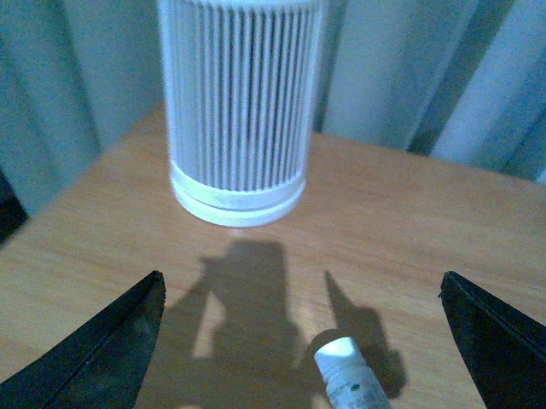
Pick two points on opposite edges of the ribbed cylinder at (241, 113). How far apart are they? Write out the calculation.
Physical size ≈ 10.3 cm
Edges: (167, 113), (312, 113)
Apparent size = 312 - 167 = 145 px
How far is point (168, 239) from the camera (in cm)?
25.3
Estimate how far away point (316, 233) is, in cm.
27.2
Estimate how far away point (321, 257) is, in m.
0.255
